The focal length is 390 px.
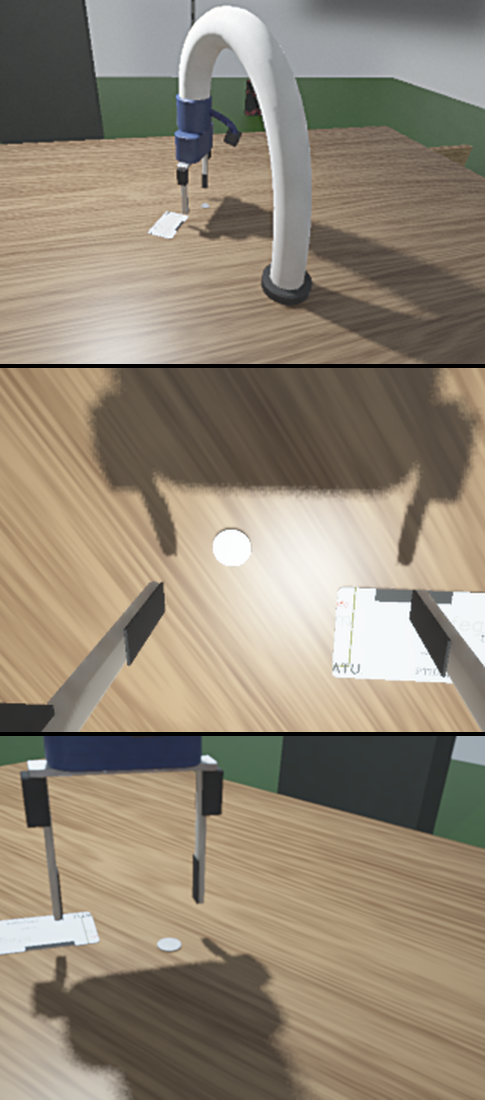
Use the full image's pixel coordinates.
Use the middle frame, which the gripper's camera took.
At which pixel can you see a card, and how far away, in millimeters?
(392, 640), 205 millimeters

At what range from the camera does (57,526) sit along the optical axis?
21.2 cm

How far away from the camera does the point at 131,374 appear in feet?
0.60

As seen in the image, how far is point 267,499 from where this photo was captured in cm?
19.1

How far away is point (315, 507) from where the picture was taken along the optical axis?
18.9cm

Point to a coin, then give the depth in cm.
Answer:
[231,547], 20.0 cm

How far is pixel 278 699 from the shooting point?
8.98 inches

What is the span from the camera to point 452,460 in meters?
0.17
